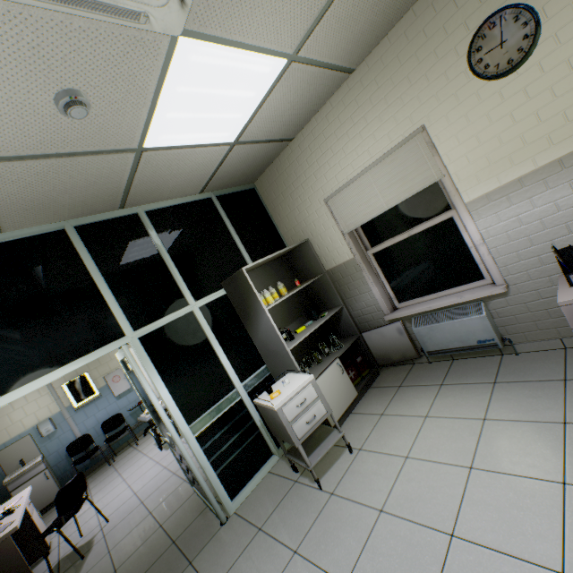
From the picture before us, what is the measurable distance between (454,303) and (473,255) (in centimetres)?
55

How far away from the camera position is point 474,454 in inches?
83.0

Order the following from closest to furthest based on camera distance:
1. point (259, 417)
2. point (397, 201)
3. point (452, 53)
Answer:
point (452, 53), point (397, 201), point (259, 417)

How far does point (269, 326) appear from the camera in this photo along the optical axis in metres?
3.18

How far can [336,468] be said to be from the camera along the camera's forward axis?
8.86ft

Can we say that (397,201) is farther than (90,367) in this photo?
No

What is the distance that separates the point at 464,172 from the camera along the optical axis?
2.63 metres

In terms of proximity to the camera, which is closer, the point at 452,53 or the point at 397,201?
the point at 452,53

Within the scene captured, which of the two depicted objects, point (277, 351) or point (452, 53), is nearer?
point (452, 53)

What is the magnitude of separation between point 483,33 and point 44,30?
112 inches

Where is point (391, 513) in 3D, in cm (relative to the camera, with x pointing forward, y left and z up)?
(201, -74, -160)

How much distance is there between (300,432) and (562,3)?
12.2ft

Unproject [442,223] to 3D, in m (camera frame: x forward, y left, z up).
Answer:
(3.03, -1.65, 0.67)

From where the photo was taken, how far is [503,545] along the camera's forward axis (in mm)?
1530

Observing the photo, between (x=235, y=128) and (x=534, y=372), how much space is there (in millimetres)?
3541

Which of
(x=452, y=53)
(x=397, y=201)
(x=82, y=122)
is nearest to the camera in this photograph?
(x=82, y=122)

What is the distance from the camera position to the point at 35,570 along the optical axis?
379 centimetres

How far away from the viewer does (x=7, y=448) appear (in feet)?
19.6

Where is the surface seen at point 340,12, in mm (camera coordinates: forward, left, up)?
(2064, -390, 1971)

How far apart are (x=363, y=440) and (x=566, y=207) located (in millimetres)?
2690

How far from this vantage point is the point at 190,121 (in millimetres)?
2322

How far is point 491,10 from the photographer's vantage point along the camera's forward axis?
7.03ft

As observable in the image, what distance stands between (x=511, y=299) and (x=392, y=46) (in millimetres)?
2625
